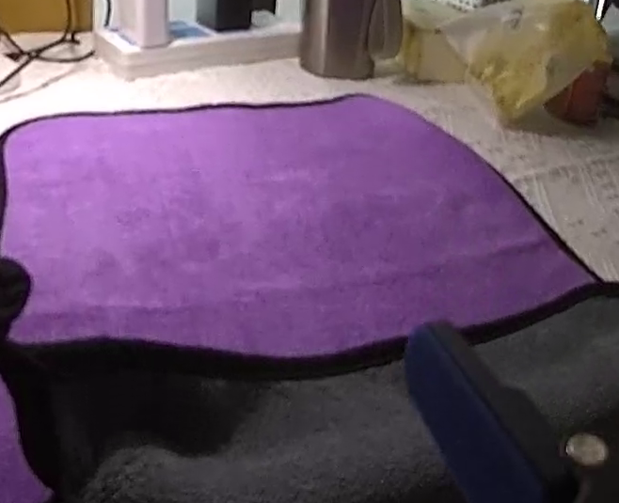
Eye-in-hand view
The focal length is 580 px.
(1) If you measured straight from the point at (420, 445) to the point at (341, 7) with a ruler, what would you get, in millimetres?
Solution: 375 mm.
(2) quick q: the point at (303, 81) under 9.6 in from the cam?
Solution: No.
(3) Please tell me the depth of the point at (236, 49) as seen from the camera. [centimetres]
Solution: 47.7 cm.
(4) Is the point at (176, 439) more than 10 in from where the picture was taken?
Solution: No.
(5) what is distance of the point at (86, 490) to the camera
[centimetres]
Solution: 12.8 cm.
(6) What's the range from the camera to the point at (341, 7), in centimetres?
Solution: 44.3 cm.
